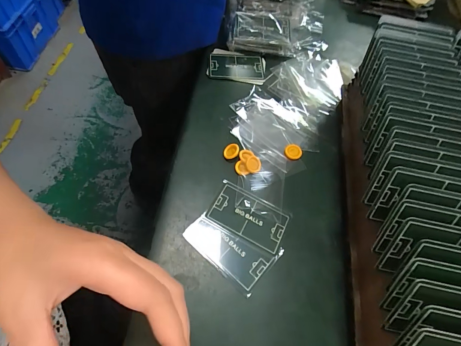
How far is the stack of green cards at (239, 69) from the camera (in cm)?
42.2
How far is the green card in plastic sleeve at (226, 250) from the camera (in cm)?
28.5
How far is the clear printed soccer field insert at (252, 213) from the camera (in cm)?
30.1
